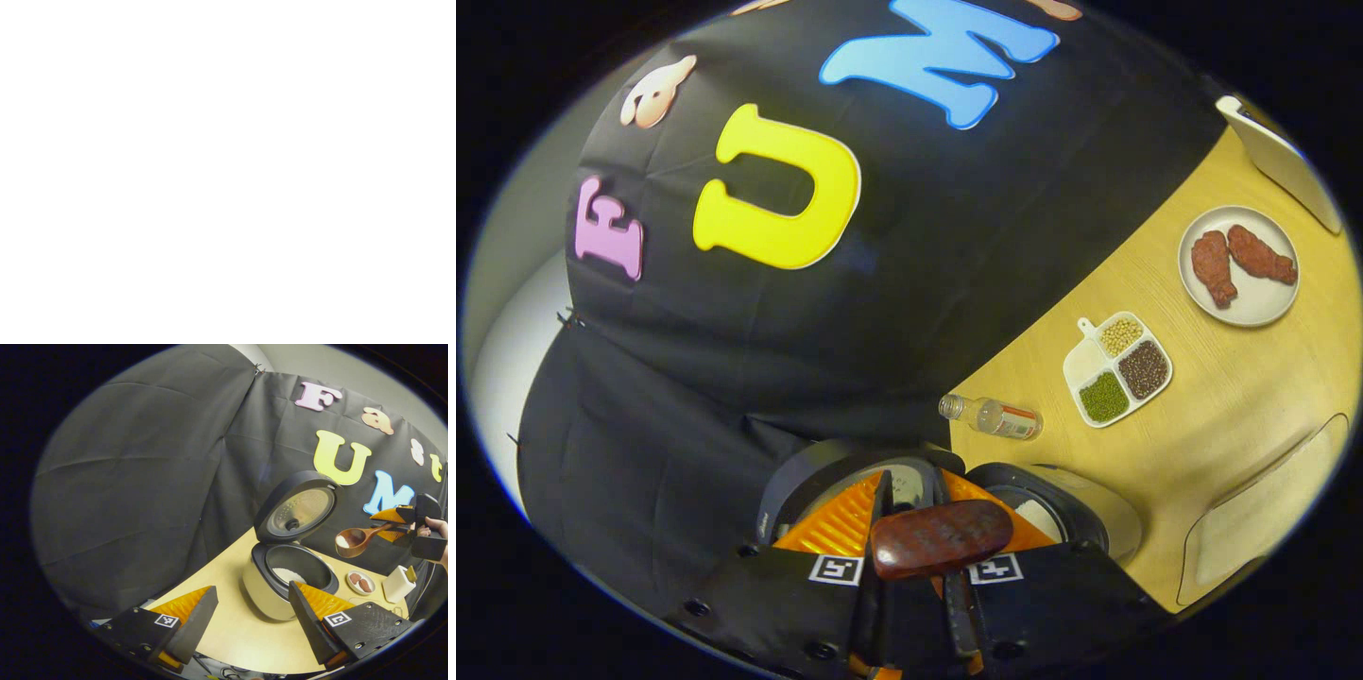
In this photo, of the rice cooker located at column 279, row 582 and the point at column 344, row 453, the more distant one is the point at column 344, row 453.
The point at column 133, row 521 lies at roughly 65.3 centimeters from the camera.
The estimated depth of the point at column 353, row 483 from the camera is 63.2 centimeters.
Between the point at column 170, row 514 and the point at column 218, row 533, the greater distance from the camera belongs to the point at column 218, row 533.
